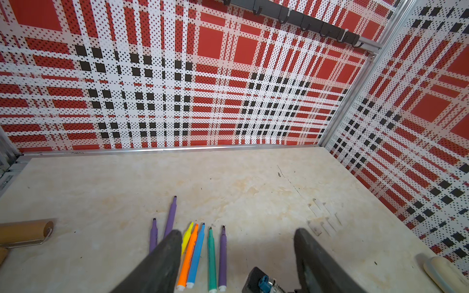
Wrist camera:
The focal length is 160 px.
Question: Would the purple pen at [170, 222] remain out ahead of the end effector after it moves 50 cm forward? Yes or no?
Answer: no

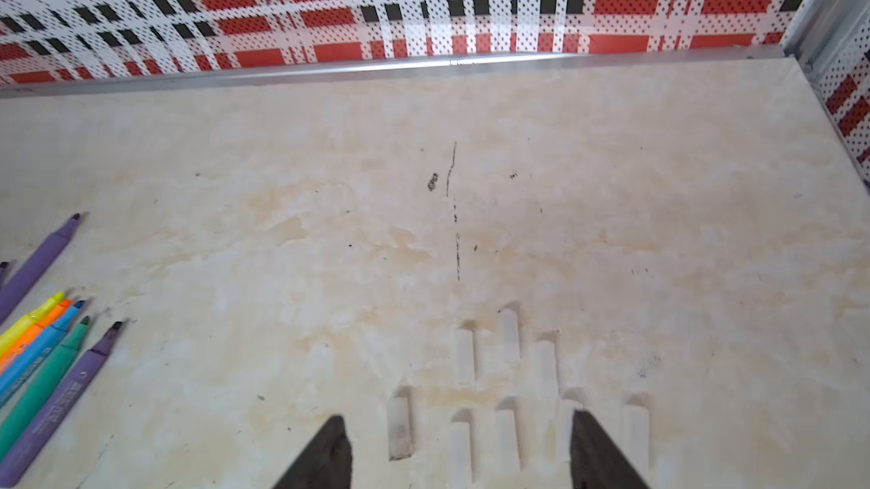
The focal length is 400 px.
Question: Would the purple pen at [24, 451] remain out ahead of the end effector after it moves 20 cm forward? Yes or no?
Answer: no

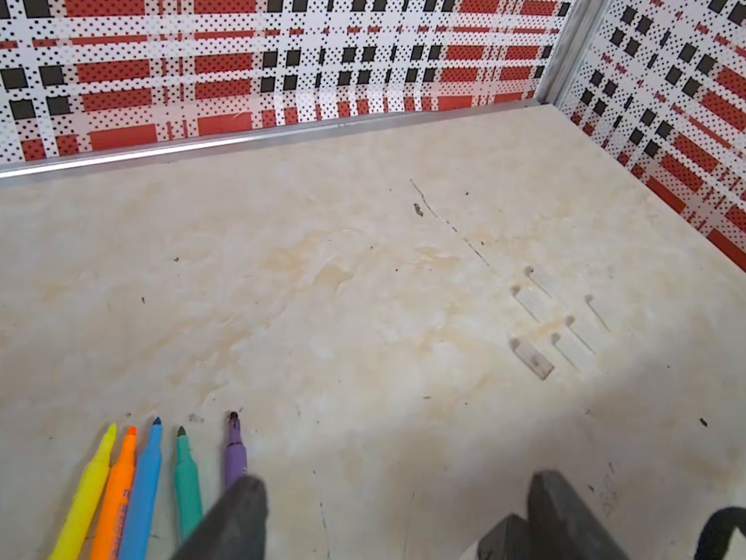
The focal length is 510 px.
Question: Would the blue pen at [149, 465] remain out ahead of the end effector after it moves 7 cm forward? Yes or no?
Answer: yes

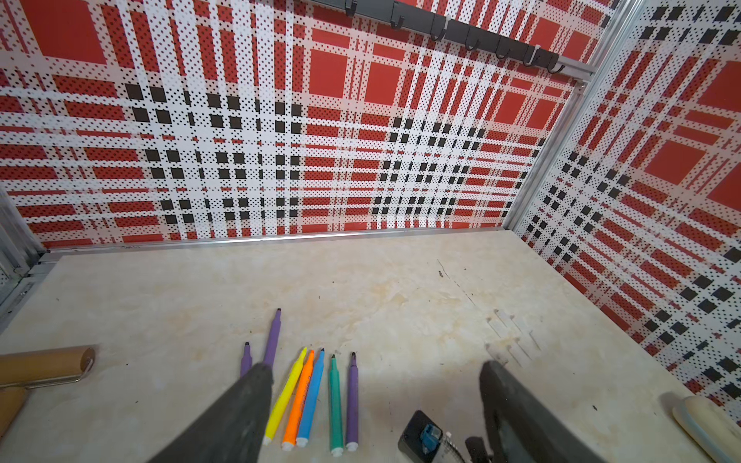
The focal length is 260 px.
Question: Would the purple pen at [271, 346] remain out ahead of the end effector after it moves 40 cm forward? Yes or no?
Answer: no

